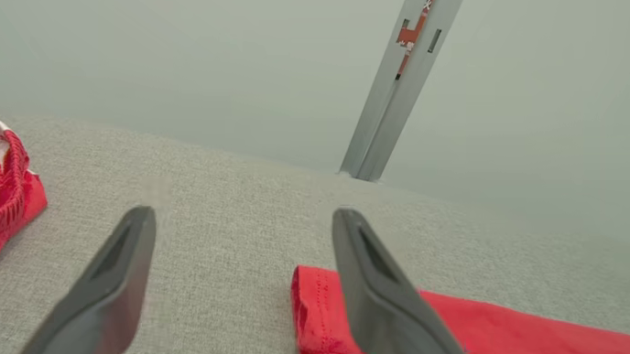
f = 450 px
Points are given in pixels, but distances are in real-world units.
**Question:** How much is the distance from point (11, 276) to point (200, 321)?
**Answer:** 0.11 metres

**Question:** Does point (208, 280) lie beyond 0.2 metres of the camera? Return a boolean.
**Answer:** True

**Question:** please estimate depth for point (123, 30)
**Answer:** 0.65 metres

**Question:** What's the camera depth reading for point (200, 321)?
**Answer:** 0.23 metres

